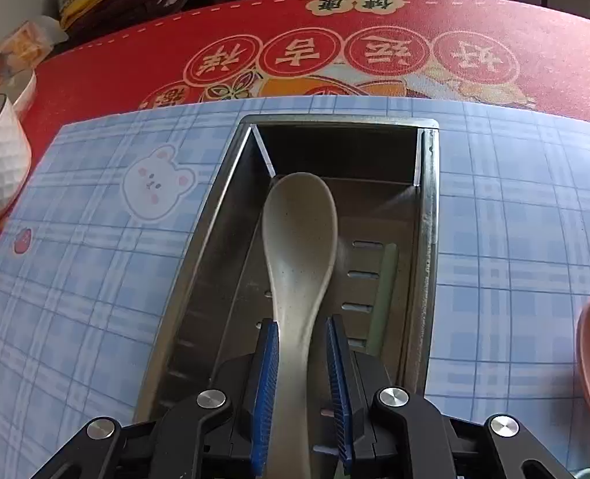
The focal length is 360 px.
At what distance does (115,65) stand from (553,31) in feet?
1.562

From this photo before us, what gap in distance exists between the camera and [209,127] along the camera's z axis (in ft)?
0.786

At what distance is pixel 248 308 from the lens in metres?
0.167

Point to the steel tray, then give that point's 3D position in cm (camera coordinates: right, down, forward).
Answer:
(427, 232), at (4.8, -0.3, 12.3)

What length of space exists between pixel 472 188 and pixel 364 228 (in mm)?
65

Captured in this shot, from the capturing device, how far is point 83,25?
1.591 ft

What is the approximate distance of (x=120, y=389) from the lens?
0.157m

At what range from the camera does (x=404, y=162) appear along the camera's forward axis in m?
0.168

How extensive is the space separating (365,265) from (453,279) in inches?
1.66

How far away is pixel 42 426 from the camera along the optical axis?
153 mm

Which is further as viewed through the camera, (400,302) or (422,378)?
(400,302)

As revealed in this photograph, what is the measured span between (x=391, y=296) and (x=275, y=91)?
17.2 centimetres

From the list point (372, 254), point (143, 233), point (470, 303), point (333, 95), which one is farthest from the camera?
point (333, 95)

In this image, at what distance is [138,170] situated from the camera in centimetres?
23.5

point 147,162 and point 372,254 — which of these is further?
point 147,162

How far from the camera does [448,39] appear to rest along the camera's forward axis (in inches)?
9.70

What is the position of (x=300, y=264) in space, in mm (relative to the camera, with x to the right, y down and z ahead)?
(2, 10, 153)

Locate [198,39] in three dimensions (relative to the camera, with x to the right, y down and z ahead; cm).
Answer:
(-10.2, -21.1, 32.6)
